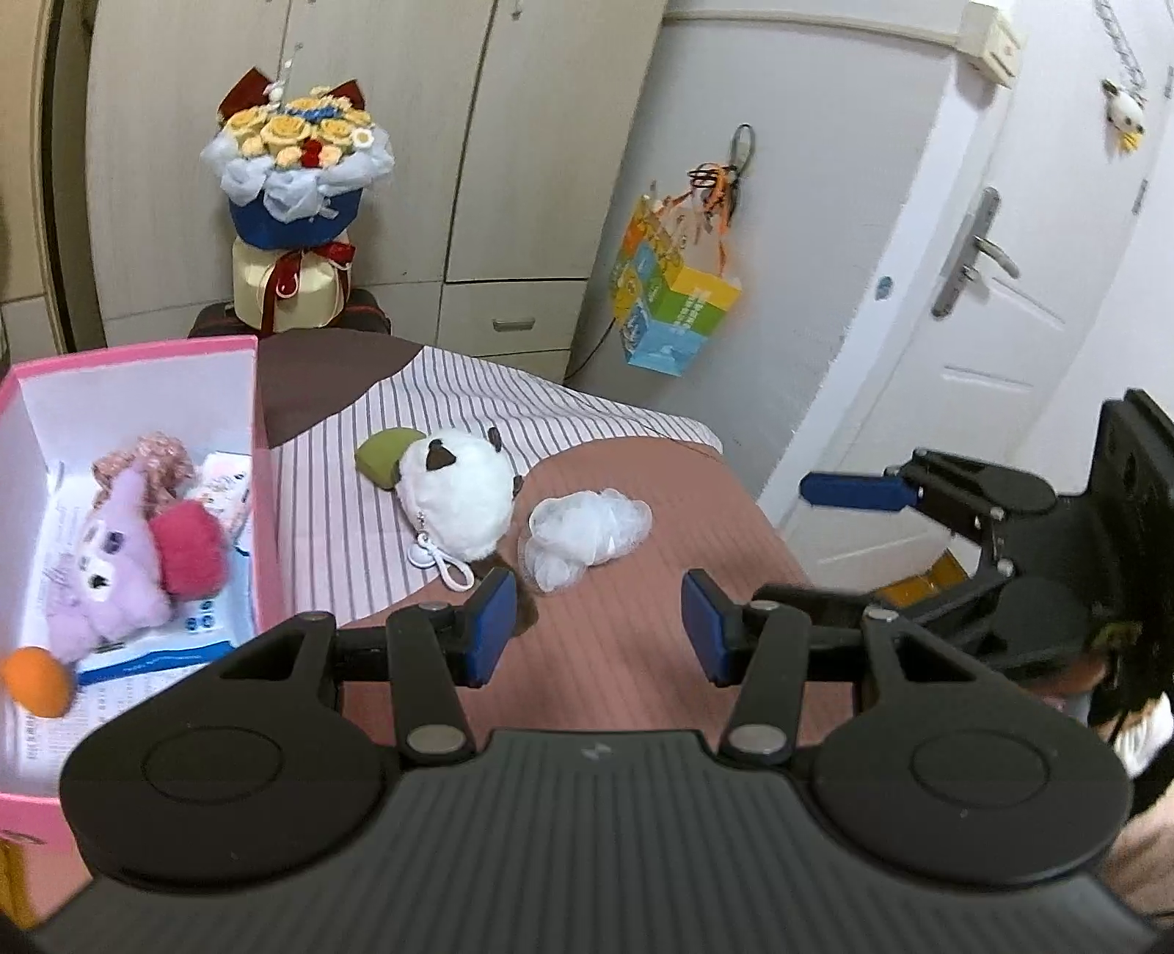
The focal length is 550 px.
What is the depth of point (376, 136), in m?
0.614
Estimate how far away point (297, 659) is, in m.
0.074
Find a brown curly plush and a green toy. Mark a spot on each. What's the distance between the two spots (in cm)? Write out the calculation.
Brown curly plush: at (169, 465), depth: about 26.2 cm
Green toy: at (376, 459), depth: about 35.8 cm
Gap across the image: about 11.0 cm
Depth gap = 35.8 - 26.2 = 9.6 cm
Straight-line distance = sqrt(gap across the image^2 + depth gap^2) = sqrt(11.0^2 + 9.6^2) = 14.6 cm
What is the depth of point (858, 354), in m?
0.690
